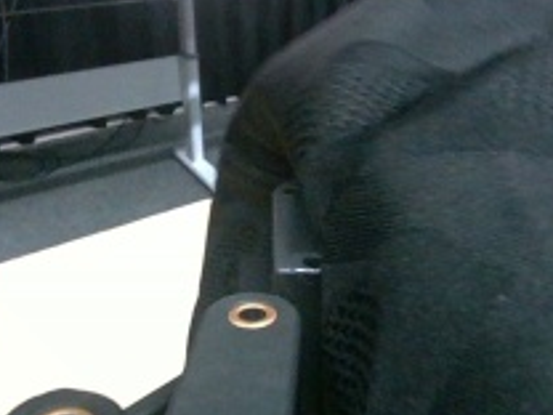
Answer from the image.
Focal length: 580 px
Is point column 91, row 240 located more distant from the camera compared to point column 211, row 54?
=> No.
Is point column 453, row 371 located more distant from the camera compared to point column 83, row 331?
=> No.
Is point column 171, row 243 located more distant from the camera compared to point column 227, row 73?
=> No.
